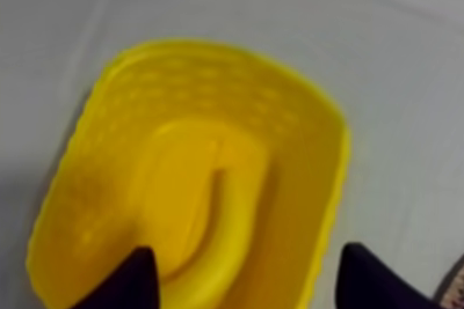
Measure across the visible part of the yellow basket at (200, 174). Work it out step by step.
Real size ~ 19.6 cm
Opposite edges: (66, 150), (320, 258)
Size in the image = sqrt((320 - 66)**2 + (258 - 150)**2) = 276 px
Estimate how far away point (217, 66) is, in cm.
35.7
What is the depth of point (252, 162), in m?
0.43
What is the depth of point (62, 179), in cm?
30.2
